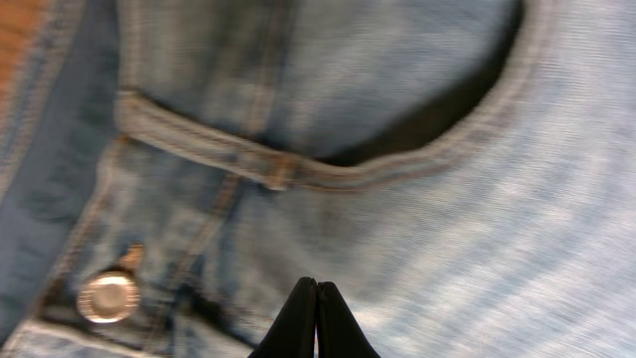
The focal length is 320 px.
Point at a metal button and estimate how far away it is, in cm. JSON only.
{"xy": [109, 294], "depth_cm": 11.0}
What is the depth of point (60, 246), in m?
0.107
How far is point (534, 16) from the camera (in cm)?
9.2
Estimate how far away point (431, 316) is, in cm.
12.7
